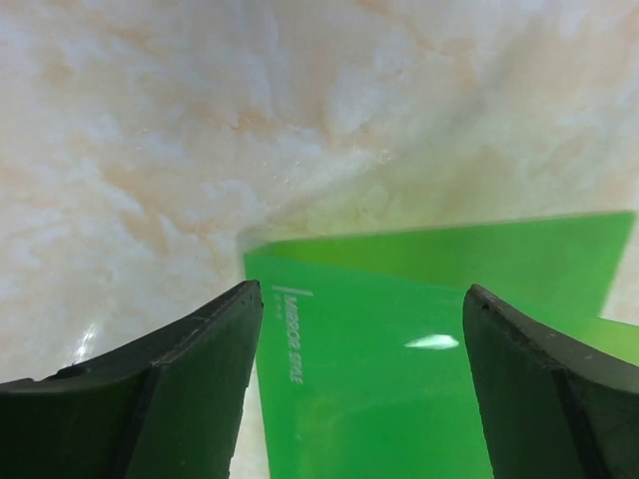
farther object (the surface at (0, 207) | the surface at (350, 404)) = surface at (350, 404)
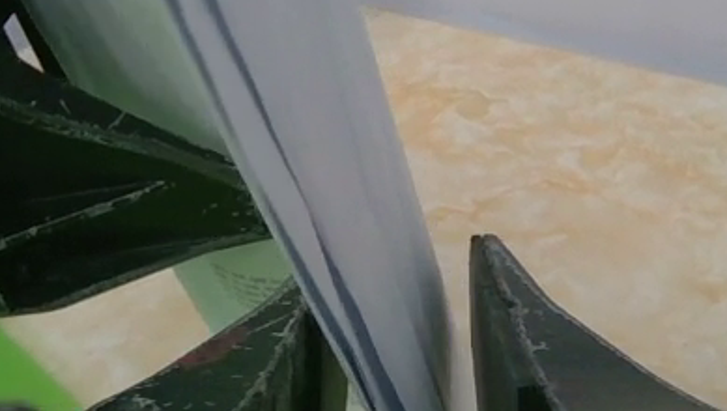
farther object (the surface at (494, 131) | the surface at (699, 290)) = surface at (494, 131)
